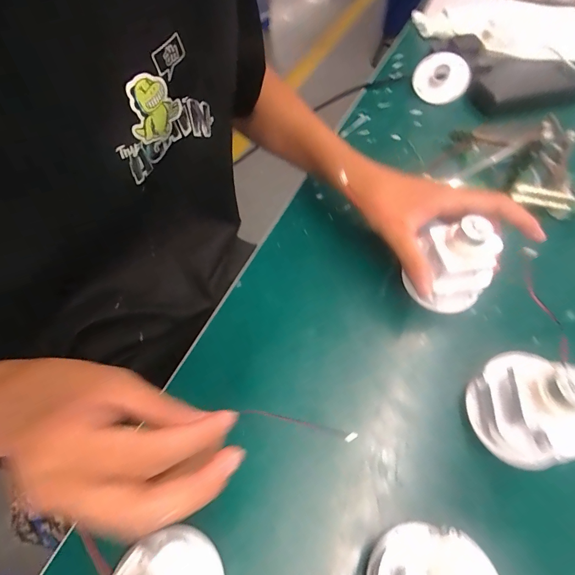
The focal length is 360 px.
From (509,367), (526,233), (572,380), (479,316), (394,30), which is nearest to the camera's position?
(572,380)

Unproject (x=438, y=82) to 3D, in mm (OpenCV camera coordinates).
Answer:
(209, -283, 499)

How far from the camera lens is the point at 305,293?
0.36 meters

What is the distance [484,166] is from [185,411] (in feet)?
1.41

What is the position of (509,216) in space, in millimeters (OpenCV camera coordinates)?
(182, -58, 296)

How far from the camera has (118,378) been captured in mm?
203

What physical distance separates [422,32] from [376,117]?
25.6cm

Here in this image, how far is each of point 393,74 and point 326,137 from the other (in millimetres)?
303

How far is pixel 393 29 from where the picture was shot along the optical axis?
165.6 cm

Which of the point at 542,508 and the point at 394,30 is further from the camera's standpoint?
the point at 394,30

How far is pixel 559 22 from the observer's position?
0.62 meters

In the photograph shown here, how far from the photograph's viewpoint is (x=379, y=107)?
1.690ft

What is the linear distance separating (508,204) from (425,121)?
257 mm

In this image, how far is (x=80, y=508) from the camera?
0.16m

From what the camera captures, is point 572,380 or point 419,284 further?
point 419,284

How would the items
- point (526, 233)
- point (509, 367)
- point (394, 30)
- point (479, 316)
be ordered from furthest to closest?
point (394, 30), point (479, 316), point (526, 233), point (509, 367)

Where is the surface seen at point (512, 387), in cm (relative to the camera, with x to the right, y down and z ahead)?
(15.4, 6.8, 24.6)

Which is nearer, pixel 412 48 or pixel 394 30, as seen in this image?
pixel 412 48

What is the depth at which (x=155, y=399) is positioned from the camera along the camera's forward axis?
202mm

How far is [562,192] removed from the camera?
37.9cm

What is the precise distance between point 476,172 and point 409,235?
205 millimetres

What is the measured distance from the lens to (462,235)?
28.5 cm

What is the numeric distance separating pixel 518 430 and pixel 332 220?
0.26m
